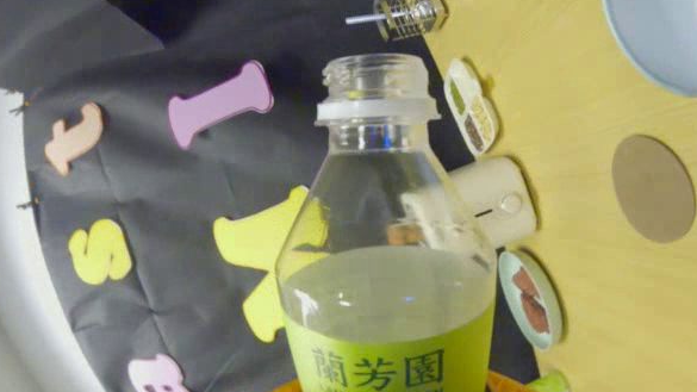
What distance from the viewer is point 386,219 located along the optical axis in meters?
0.089

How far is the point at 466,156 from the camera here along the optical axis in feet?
2.563

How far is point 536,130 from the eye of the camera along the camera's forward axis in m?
0.485

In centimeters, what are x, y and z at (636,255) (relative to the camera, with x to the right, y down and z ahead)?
(30.1, 6.8, 31.6)

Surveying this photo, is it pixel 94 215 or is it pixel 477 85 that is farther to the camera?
pixel 94 215

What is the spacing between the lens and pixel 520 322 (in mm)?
718

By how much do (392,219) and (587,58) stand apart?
330 millimetres

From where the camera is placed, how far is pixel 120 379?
93.4 centimetres

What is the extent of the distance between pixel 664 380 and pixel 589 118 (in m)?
0.363

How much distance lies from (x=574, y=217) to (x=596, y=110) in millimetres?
207

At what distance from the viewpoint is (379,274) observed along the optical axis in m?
0.083

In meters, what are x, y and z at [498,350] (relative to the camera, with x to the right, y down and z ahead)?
(0.332, 0.402, 0.755)

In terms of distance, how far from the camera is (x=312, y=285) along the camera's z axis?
8.7cm

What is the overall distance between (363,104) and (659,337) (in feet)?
1.415

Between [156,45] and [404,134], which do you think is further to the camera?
[156,45]

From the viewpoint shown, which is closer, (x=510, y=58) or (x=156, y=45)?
(x=510, y=58)

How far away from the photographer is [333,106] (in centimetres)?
9.8
